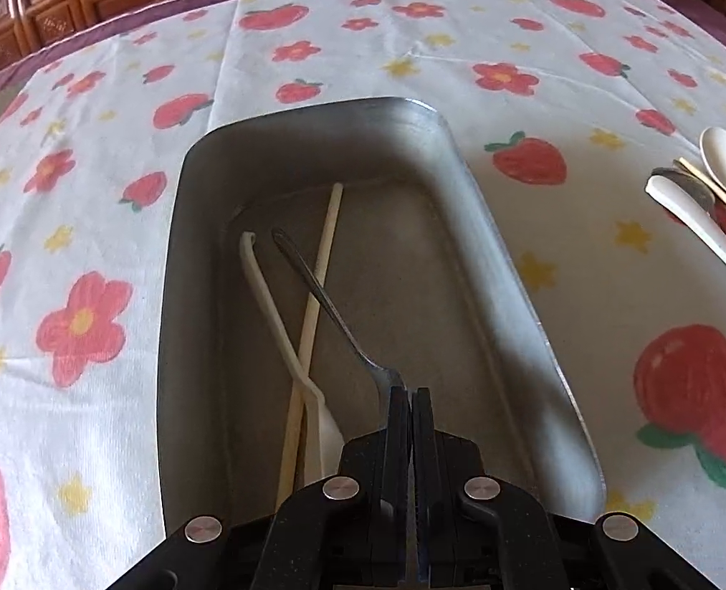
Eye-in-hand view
<question>Please report the distance between the lens and the point at x=717, y=315.</question>
<answer>180 mm.</answer>
<question>What's the length of the vector from the point at x=95, y=105 to the point at x=595, y=239?</question>
<answer>442 mm.</answer>
<question>What distance separates the point at x=595, y=239 from the camera?</question>
<answer>213 mm.</answer>
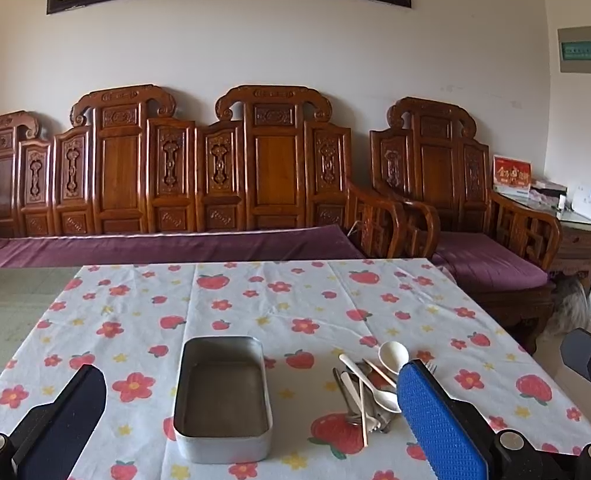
<question>Please report the distance between the lens and the point at x=207, y=162.</question>
<answer>1535 mm.</answer>
<question>What's the length of the vector from the point at x=207, y=162 to the point at x=402, y=96?</question>
<answer>1005 mm.</answer>
<question>What distance separates the point at x=438, y=340 from the camera?</question>
<answer>659 mm.</answer>
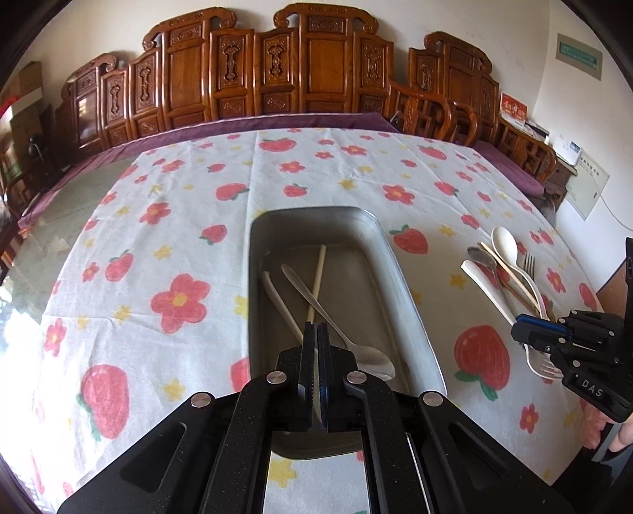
<question>Please report the distance between the lens and the point at x=467, y=334.</question>
<answer>211 mm.</answer>
<question>What's the length of the vector from the point at x=489, y=416 to the point at x=195, y=171?</question>
<answer>560 mm.</answer>
<question>What distance separates the point at x=195, y=171 from the camera?</question>
<answer>391 mm.</answer>
